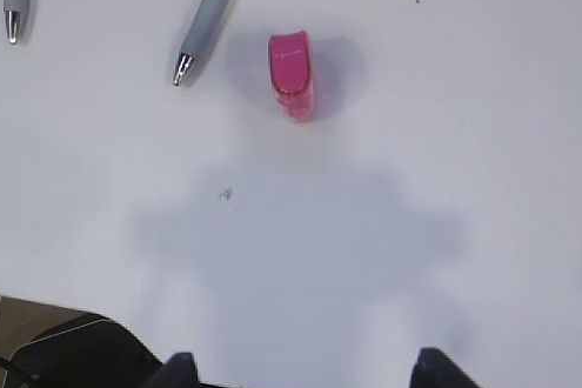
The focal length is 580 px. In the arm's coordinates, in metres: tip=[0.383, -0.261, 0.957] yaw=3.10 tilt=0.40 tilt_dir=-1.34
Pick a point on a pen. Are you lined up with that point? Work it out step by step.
Pen: pixel (194, 35)
Going straight down, the gripper lands at: (332, 283)
Gap right in the picture ≈ -0.070 m
Gap up in the picture ≈ 0.127 m
Picture right, in the arm's axes = (cos(yaw), sin(yaw)) = (cos(3.10), sin(3.10)) = (-0.999, 0.042)
Picture up, in the arm's axes = (-sin(yaw), cos(yaw)) = (-0.042, -0.999)
Move = gap right × picture right + gap up × picture up = -0.070 × (-0.999, 0.042) + 0.127 × (-0.042, -0.999) = (0.065, -0.130) m
Goal = tip + move = (0.383, -0.261) + (0.065, -0.130) = (0.448, -0.391) m
Length of the move = √(0.065² + (-0.130)²) = 0.145 m
Lined up (within 0.02 m)? 0.145 ≥ 0.02, so no
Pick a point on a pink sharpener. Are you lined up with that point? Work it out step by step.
Pink sharpener: pixel (292, 68)
Going straight down, the gripper lands at: (332, 283)
Gap right in the picture ≈ -0.016 m
Gap up in the picture ≈ 0.100 m
Picture right, in the arm's axes = (cos(yaw), sin(yaw)) = (cos(3.10), sin(3.10)) = (-0.999, 0.042)
Picture up, in the arm's axes = (-sin(yaw), cos(yaw)) = (-0.042, -0.999)
Move = gap right × picture right + gap up × picture up = -0.016 × (-0.999, 0.042) + 0.100 × (-0.042, -0.999) = (0.012, -0.101) m
Goal = tip + move = (0.383, -0.261) + (0.012, -0.101) = (0.395, -0.362) m
Length of the move = √(0.012² + (-0.101)²) = 0.102 m
Lined up (within 0.02 m)? 0.102 ≥ 0.02, so no
